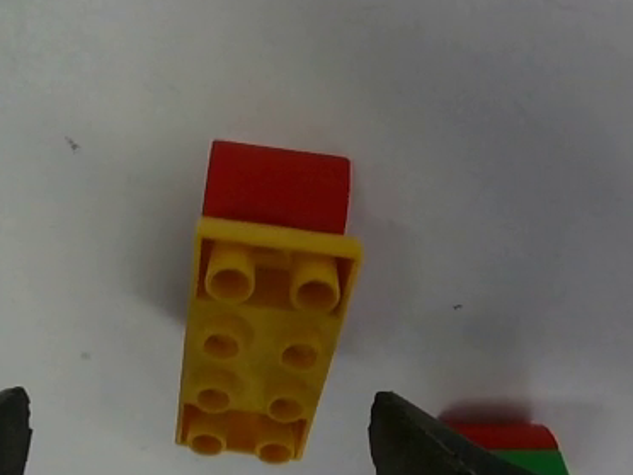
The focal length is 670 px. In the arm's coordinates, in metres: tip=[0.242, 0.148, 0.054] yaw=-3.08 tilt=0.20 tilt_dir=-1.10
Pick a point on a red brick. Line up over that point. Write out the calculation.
Red brick: pixel (276, 188)
Going straight down, the gripper lands at: (197, 404)
Error right in the picture ≈ 0.014 m
Error up in the picture ≈ 0.039 m
Picture right, in the arm's axes = (cos(yaw), sin(yaw)) = (cos(-3.08), sin(-3.08)) = (-0.998, -0.062)
Picture up, in the arm's axes = (-sin(yaw), cos(yaw)) = (0.062, -0.998)
Move = error right × picture right + error up × picture up = 0.014 × (-0.998, -0.062) + 0.039 × (0.062, -0.998) = (-0.012, -0.040) m
Target = tip + move = (0.242, 0.148) + (-0.012, -0.040) = (0.230, 0.108) m
Distance to move = √((-0.012)² + (-0.040)²) = 0.042 m
Lined up already (within 0.02 m)? 0.042 ≥ 0.02, so no
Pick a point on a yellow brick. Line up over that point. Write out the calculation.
Yellow brick: pixel (268, 343)
Going straight down, the gripper lands at: (197, 404)
Error right in the picture ≈ 0.015 m
Error up in the picture ≈ 0.017 m
Picture right, in the arm's axes = (cos(yaw), sin(yaw)) = (cos(-3.08), sin(-3.08)) = (-0.998, -0.062)
Picture up, in the arm's axes = (-sin(yaw), cos(yaw)) = (0.062, -0.998)
Move = error right × picture right + error up × picture up = 0.015 × (-0.998, -0.062) + 0.017 × (0.062, -0.998) = (-0.014, -0.018) m
Target = tip + move = (0.242, 0.148) + (-0.014, -0.018) = (0.228, 0.130) m
Distance to move = √((-0.014)² + (-0.018)²) = 0.023 m
Lined up already (within 0.02 m)? 0.023 ≥ 0.02, so no
